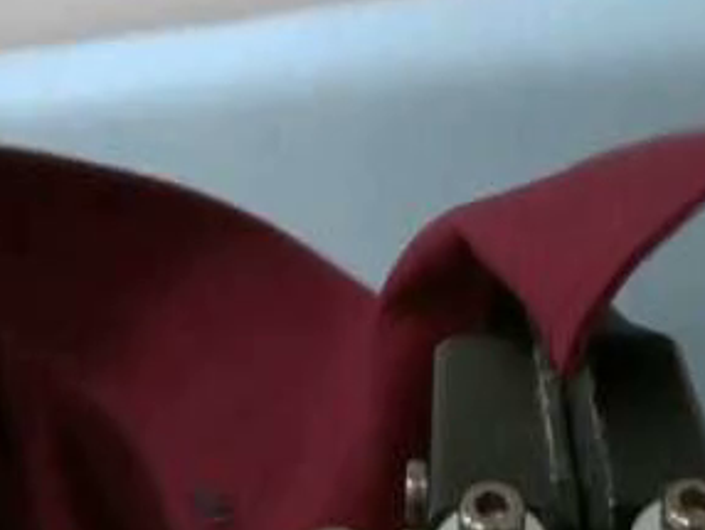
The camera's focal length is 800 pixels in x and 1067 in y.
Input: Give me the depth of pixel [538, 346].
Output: about 0.121 meters
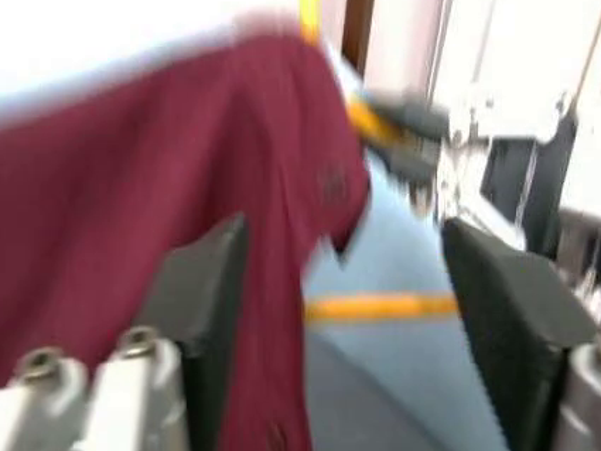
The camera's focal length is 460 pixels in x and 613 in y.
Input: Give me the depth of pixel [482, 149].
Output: about 0.265 meters
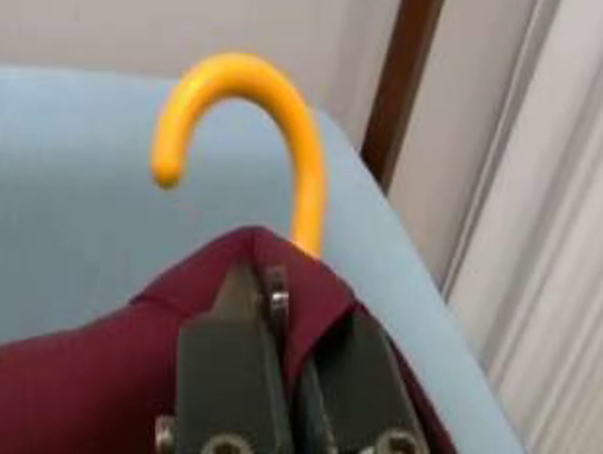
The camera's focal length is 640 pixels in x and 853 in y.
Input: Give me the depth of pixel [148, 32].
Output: about 0.658 meters
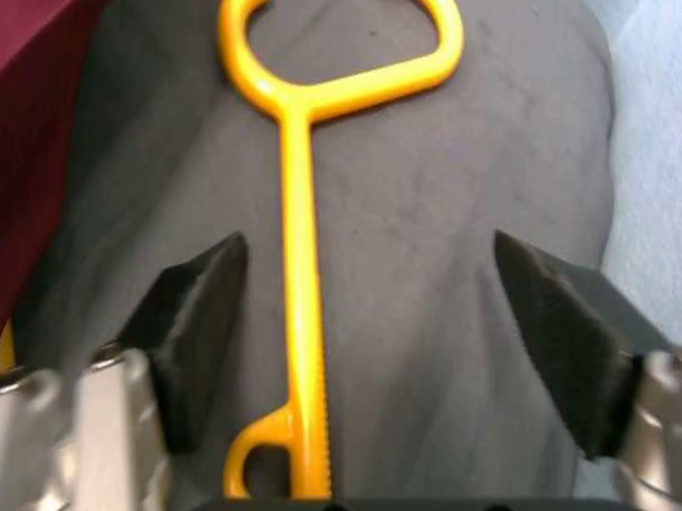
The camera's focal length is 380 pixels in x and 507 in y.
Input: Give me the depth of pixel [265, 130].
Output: about 0.151 meters
